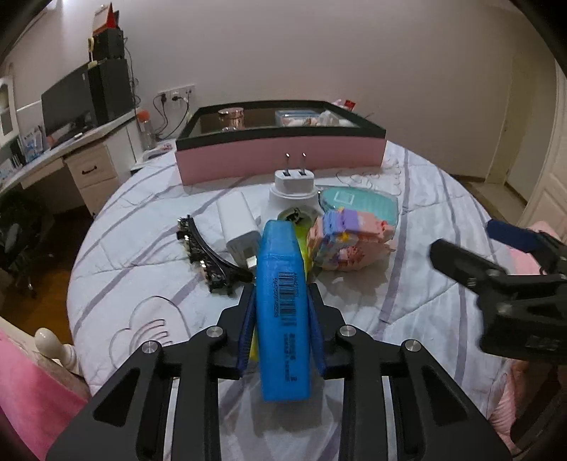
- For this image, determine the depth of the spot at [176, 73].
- ~94.2 centimetres
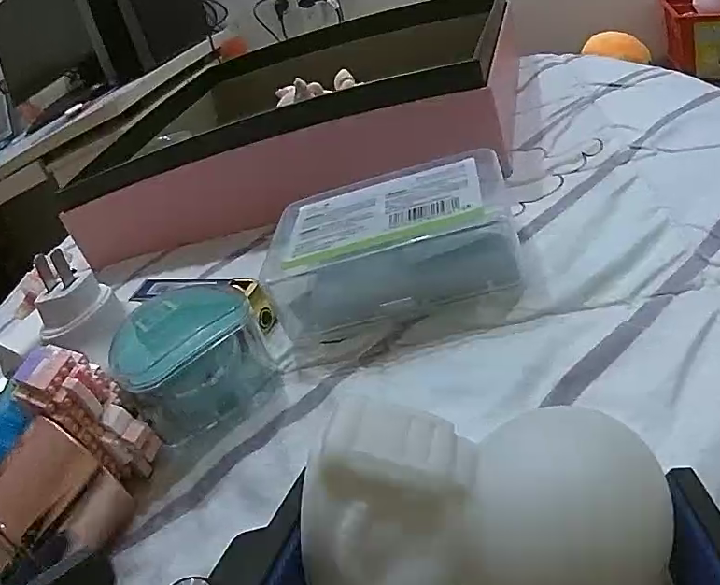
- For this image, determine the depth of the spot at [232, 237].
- ~30.3 centimetres
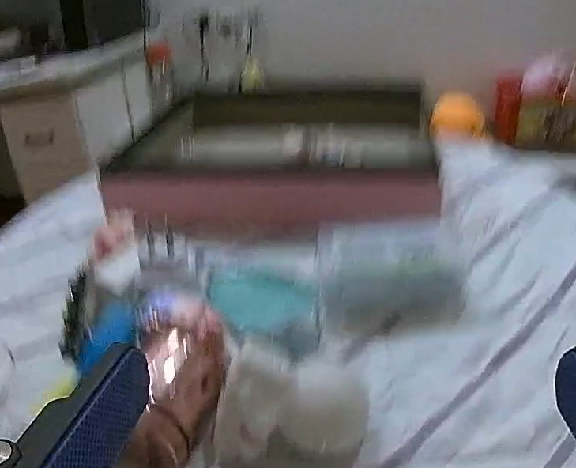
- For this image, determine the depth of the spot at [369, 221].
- ~35.4 centimetres
